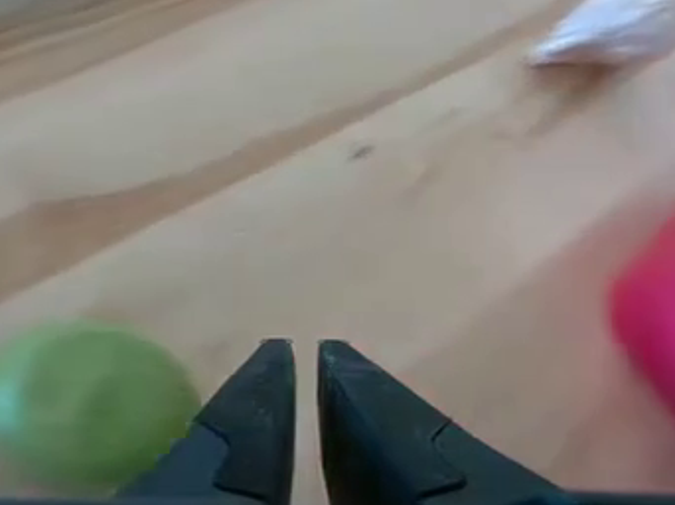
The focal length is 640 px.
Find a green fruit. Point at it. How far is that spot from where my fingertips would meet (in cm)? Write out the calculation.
Where the fingertips would meet: at (312, 374), depth ≈ 11.0 cm
Green fruit: at (83, 403), depth ≈ 15.2 cm
Ahead = object depth - fingertip depth = 15.2 - 11.0 = 4.2 cm
Right of the fingertips ≈ -5.0 cm
Down from the fingertips ≈ 1.5 cm
Total distance = √(ahead² + right² + down²) = √(4.2² + (-5.0)² + 1.5²) = 6.7 cm
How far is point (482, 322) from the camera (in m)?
0.248
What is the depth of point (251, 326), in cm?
21.4
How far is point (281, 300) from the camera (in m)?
0.220
